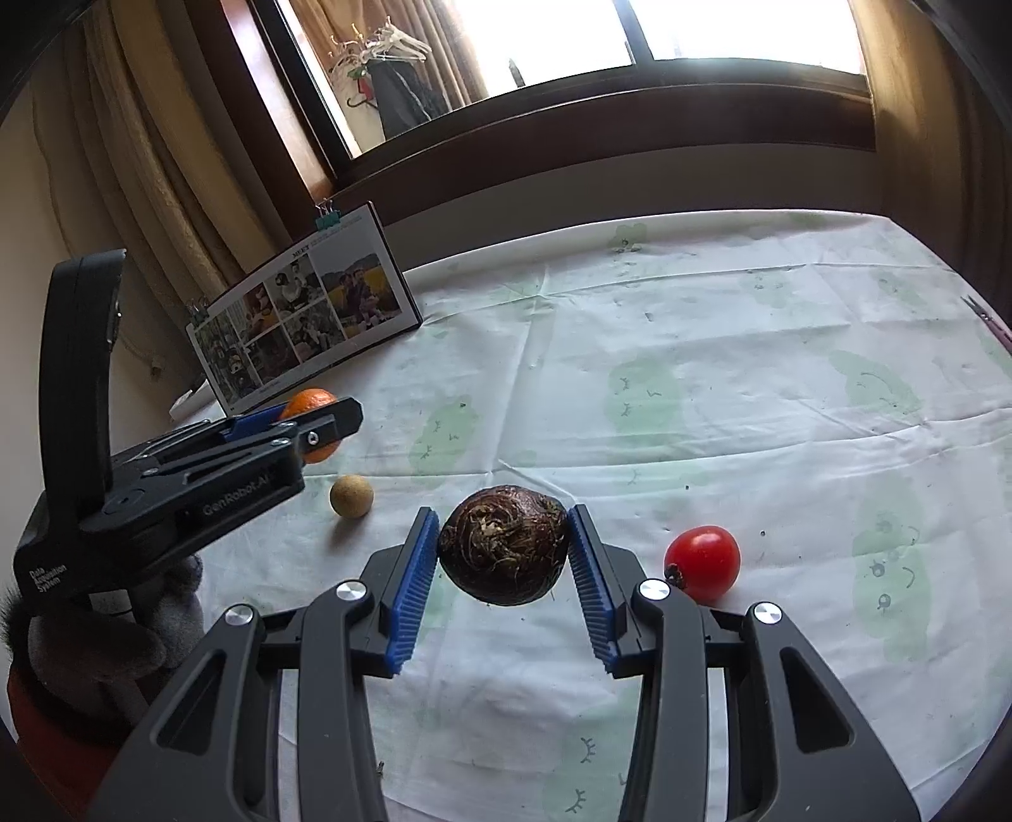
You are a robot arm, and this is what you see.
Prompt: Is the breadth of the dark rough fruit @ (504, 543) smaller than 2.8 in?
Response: yes

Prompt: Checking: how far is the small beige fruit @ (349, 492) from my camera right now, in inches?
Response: I'd say 8.2 in.

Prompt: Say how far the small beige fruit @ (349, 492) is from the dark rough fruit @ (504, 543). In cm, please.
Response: Estimated: 13.8 cm.

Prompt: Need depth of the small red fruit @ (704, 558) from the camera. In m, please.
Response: Its depth is about 0.113 m.

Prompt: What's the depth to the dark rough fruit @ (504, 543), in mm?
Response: I'd say 103 mm.

